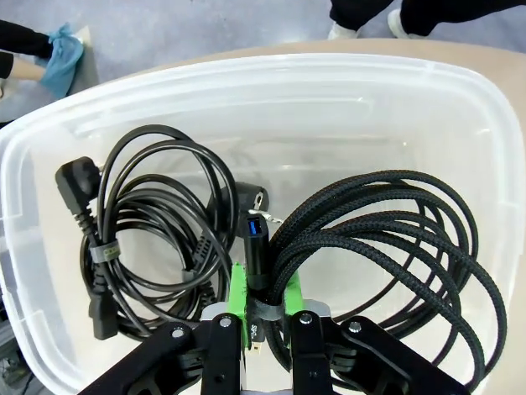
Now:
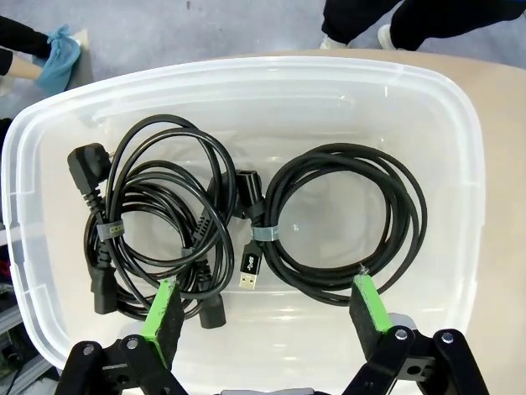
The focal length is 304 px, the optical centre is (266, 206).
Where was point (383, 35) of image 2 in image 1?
[394, 20]
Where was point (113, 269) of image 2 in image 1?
[111, 292]
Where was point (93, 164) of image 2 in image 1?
[82, 181]
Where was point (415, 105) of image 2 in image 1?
[447, 109]
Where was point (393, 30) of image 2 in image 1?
[403, 14]
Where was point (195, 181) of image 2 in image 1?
[192, 197]
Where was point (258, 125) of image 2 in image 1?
[263, 131]
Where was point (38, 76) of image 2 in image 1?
[41, 77]
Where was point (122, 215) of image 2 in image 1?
[117, 234]
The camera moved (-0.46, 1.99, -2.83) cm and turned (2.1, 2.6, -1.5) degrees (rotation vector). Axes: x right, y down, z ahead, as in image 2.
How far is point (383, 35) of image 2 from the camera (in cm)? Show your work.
Match in image 1: (394, 20)
Lens distortion: too large to triangulate
Depth ~ 97.3 cm
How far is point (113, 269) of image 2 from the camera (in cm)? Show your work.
Match in image 1: (111, 292)
Lens distortion: too large to triangulate
Depth ~ 24.1 cm
